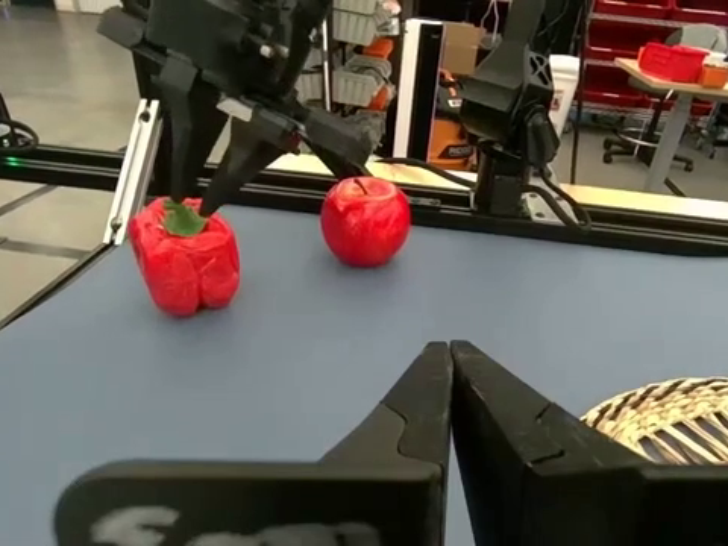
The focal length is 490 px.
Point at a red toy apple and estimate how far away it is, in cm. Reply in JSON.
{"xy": [366, 217], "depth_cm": 41.3}
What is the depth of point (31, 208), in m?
2.27
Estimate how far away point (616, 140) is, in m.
3.57
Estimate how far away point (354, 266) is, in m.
0.44
